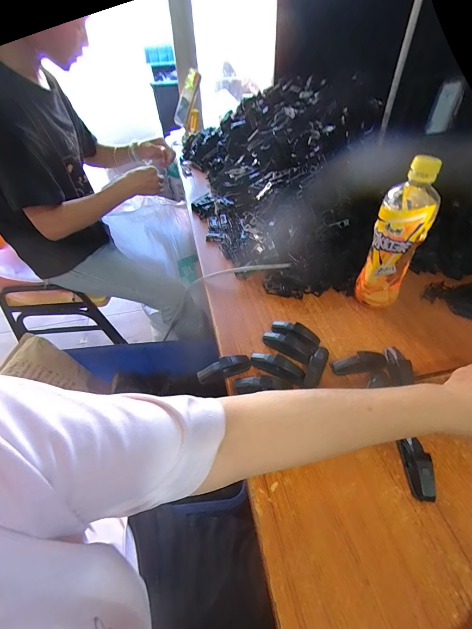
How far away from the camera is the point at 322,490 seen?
1.048 feet

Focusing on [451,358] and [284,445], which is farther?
[451,358]

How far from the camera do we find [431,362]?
0.43m

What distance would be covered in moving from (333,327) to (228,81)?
1503mm

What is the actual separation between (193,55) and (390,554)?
68.17 inches

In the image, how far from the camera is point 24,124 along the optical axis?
52.5cm

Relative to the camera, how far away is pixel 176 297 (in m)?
0.85

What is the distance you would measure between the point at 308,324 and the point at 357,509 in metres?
0.26

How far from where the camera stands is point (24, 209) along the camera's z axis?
609 millimetres

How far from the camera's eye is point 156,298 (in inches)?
33.14

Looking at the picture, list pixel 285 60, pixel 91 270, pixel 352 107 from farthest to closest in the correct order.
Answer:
pixel 285 60, pixel 91 270, pixel 352 107

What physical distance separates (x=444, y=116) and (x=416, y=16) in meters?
0.21

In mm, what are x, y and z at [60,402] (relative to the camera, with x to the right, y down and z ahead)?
(-106, 53, 185)

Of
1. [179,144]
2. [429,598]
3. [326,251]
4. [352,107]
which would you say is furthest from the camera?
[179,144]

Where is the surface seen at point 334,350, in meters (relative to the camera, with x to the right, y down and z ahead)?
(0.145, 0.053, 0.447)

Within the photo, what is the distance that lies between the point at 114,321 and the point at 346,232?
1.14 metres

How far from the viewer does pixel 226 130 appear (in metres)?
0.97

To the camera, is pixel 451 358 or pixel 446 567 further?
pixel 451 358

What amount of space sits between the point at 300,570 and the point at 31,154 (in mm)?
780

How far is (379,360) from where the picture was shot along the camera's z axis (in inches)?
16.53

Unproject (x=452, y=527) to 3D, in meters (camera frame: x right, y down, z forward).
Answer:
(0.207, 0.205, 0.293)

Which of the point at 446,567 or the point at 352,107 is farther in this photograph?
the point at 352,107

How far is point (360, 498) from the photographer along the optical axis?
313 millimetres
